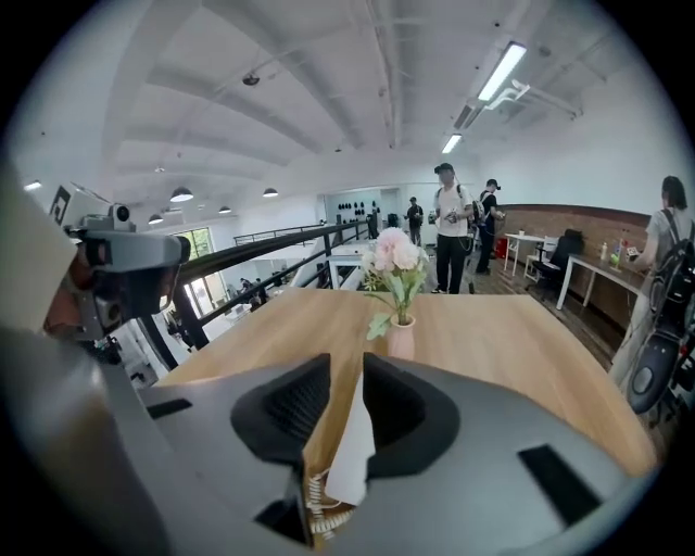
Farther one, the surface at (450, 314) or the surface at (479, 174)?
the surface at (479, 174)
Determine whether the surface at (466, 224) is positioned at a distance of less than 3 feet from the camera.
nope
How far does the surface at (324, 295) lie from the point of view of this shot? In feet, please.
2.5 feet
What's the depth to the surface at (411, 178)? In feet, please.
16.1 feet
